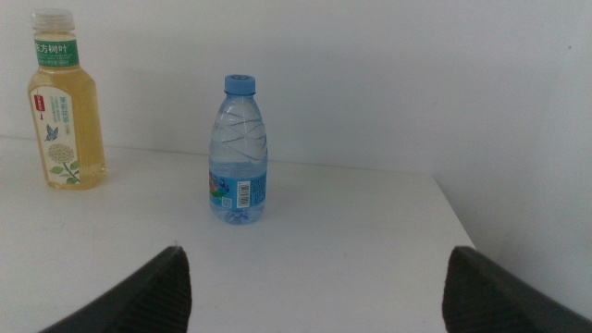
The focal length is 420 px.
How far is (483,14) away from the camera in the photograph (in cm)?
56.1

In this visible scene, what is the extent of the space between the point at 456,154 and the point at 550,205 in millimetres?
144

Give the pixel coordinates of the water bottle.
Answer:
(239, 152)

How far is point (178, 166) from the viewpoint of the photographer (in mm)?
608

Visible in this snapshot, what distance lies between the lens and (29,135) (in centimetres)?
65.2

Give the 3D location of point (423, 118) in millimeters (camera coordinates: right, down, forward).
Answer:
(190, -70, 626)

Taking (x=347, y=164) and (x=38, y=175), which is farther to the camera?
(x=347, y=164)

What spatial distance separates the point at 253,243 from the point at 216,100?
0.262m

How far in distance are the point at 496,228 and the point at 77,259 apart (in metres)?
0.622

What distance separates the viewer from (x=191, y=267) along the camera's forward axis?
0.404 metres

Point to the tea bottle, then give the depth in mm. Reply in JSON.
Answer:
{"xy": [63, 102], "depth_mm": 464}

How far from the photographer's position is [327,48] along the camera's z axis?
58.7 centimetres

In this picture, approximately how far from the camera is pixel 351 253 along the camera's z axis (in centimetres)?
45.6

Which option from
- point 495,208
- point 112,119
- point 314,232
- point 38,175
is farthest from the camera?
point 495,208

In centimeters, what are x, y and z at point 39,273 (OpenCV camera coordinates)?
(-22.7, 9.5, 37.2)

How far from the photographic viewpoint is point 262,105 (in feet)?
2.054

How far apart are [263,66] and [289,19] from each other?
0.073 meters

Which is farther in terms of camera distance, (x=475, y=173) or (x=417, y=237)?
(x=475, y=173)

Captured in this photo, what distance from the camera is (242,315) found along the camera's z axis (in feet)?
1.168
